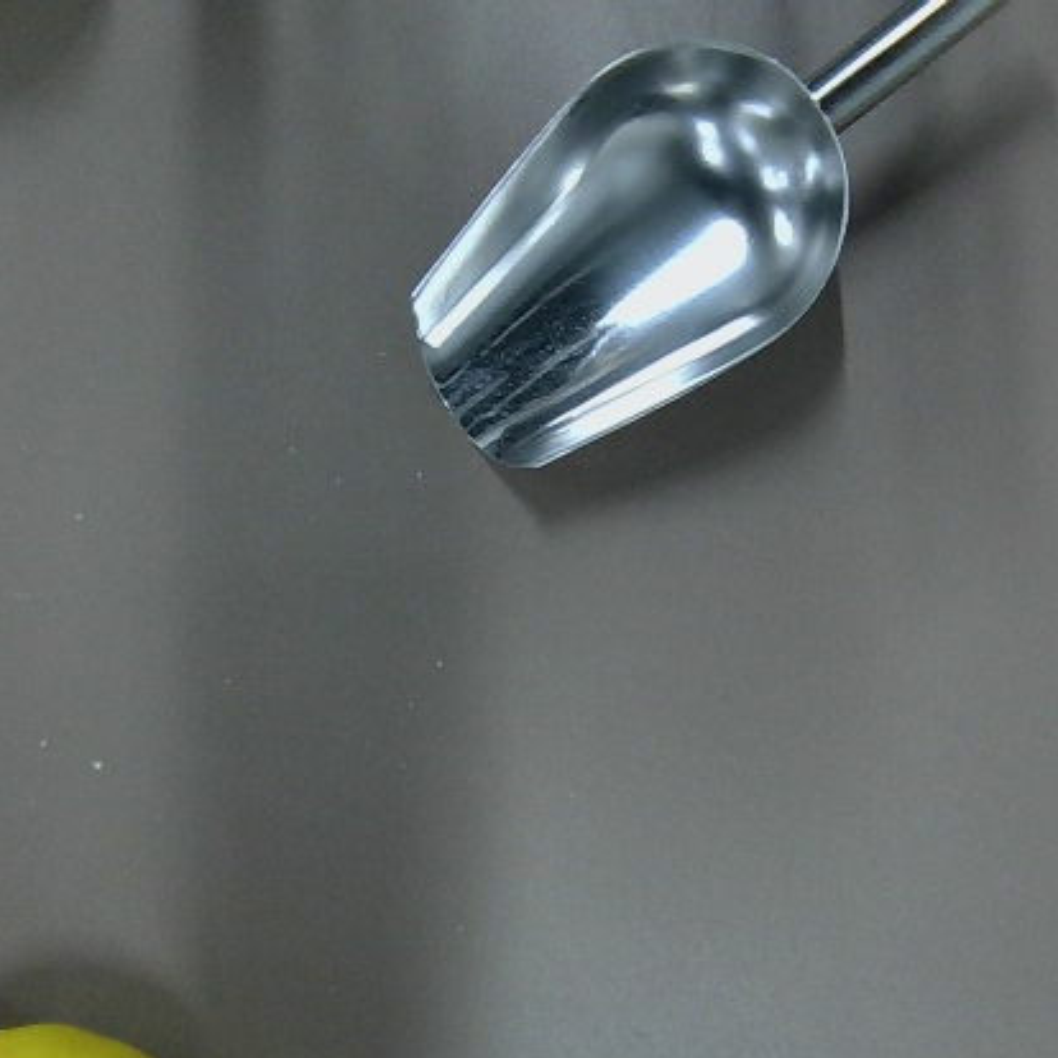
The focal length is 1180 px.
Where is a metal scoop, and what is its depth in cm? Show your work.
Pixel: (650, 244)
Opposite edges: (594, 77), (816, 300)
Span in pixels = sqrt((816 - 594)**2 + (300 - 77)**2) = 315 px
Physical span ~ 9.4 cm
Depth = focal length * physical span / span in pixels = 1180 * 9.4 / 315 = 35.2 cm
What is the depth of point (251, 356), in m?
0.393
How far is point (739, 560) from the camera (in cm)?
38.7
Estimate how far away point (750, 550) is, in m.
0.387
